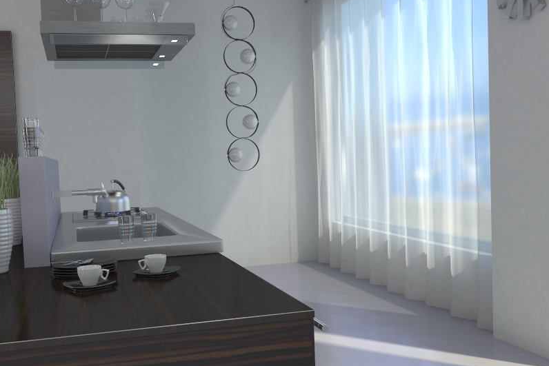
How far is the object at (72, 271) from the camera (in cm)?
227.7
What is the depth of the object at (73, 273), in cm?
227.7
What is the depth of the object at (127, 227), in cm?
266.1
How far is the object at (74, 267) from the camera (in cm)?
227.6
